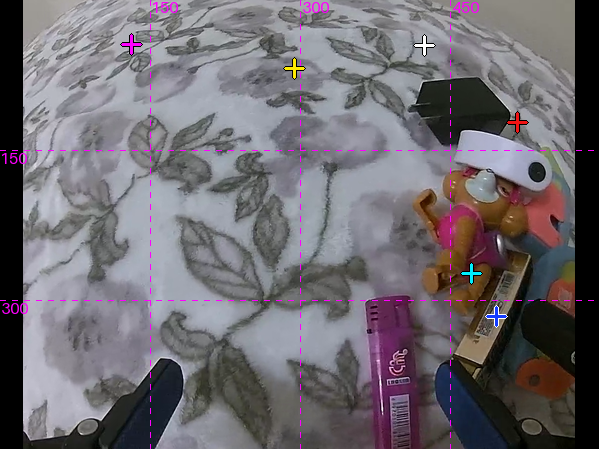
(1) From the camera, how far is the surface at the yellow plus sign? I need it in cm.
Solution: 20.9 centimeters
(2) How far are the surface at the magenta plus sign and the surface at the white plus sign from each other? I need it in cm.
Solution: 28.4 centimeters
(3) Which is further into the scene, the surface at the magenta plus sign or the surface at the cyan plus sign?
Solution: The surface at the magenta plus sign
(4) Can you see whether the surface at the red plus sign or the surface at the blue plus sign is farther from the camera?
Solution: The surface at the red plus sign
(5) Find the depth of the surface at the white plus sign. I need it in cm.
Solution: 23.4 centimeters
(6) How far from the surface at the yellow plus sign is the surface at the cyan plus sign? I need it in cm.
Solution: 18.2 centimeters
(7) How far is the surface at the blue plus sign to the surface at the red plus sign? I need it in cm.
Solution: 18.4 centimeters
